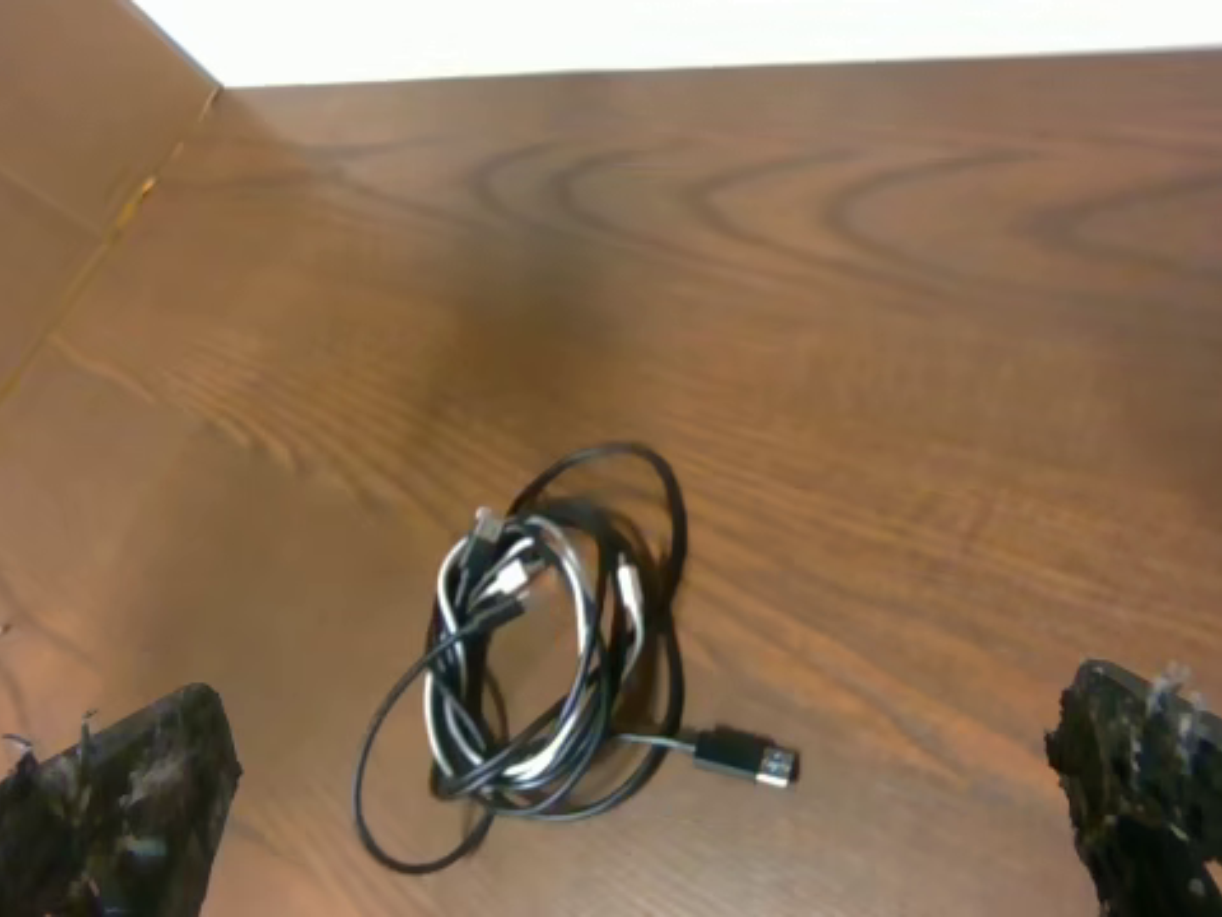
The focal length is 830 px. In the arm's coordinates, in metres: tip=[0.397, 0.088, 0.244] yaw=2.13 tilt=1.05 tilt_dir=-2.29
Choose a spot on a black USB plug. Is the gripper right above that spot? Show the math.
Black USB plug: pixel (737, 752)
Going straight down, the gripper lands at: (948, 894)
Error right in the image ≈ -0.072 m
Error up in the image ≈ 0.053 m
Image right, in the arm's axes = (cos(yaw), sin(yaw)) = (cos(2.13), sin(2.13)) = (-0.531, 0.848)
Image up, in the arm's axes = (-sin(yaw), cos(yaw)) = (-0.848, -0.531)
Move = error right × image right + error up × image up = -0.072 × (-0.531, 0.848) + 0.053 × (-0.848, -0.531) = (-0.007, -0.089) m
Target = tip + move = (0.397, 0.088) + (-0.007, -0.089) = (0.390, -0.001) m
Distance to move = √((-0.007)² + (-0.089)²) = 0.089 m
Lined up (within 0.02 m)? 0.089 ≥ 0.02, so no
